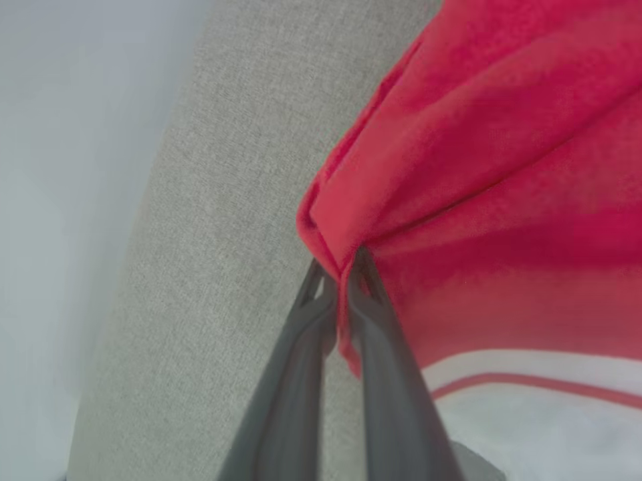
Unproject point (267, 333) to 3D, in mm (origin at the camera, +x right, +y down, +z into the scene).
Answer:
(-27, 48, 177)

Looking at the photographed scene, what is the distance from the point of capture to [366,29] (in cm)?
14.5

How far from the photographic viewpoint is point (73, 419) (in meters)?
0.286

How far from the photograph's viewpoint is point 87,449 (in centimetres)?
27.1

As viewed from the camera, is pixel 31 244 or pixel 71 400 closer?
pixel 71 400

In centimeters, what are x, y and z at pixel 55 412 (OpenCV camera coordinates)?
(-23.5, 15.3, 30.9)

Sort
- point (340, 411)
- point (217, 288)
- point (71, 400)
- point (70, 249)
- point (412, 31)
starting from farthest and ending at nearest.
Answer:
point (70, 249) > point (71, 400) > point (217, 288) > point (340, 411) > point (412, 31)

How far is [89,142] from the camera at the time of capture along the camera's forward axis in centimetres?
34.2

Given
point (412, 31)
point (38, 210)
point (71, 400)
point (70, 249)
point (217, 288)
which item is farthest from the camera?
point (70, 249)

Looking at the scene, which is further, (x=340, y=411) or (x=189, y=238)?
(x=189, y=238)

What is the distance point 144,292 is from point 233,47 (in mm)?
163

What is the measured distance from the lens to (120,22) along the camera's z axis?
293 mm

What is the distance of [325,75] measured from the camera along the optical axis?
15.6cm

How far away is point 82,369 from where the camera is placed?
275 millimetres

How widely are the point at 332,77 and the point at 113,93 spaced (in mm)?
277

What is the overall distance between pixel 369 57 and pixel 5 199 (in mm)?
358

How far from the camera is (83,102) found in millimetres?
315

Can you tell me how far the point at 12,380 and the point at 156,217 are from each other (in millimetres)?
430

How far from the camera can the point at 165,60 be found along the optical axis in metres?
0.341

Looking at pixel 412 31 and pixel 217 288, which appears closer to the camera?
pixel 412 31

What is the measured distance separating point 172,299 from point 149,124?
8.68 inches

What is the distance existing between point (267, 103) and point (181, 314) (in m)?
0.134

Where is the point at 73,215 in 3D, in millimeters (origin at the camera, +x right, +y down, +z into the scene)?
(-269, -28, 380)
